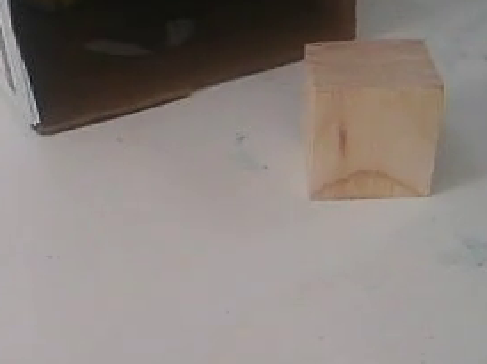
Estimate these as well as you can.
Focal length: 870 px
the pale wooden cube depth value: 41.2 centimetres
the pale wooden cube width (real): 6.4 centimetres
